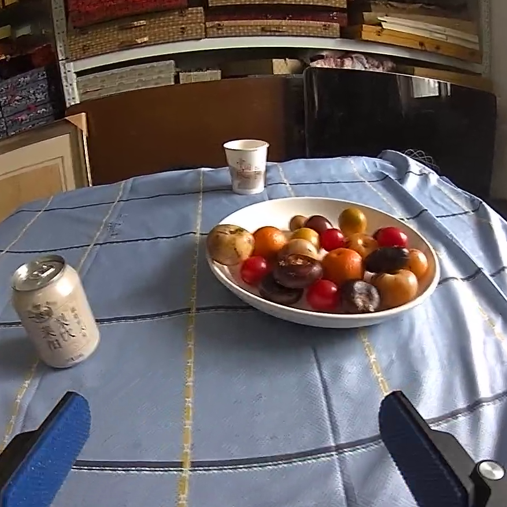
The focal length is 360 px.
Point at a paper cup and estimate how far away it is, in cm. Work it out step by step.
Position in the image: (245, 166)
Opposite edges: (228, 167), (266, 167)
Apparent size = 266 - 228 = 38 px
Real size ≈ 6.4 cm
Distance from the camera = focal length × real size / apparent size = 360 × 6.4 / 38 = 60.6 cm
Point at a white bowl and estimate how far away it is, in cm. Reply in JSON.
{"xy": [316, 206], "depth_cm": 47.9}
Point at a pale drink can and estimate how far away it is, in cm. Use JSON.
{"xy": [54, 313], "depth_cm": 26.6}
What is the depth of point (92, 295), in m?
0.39
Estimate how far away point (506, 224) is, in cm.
44.1
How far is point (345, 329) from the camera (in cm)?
32.2
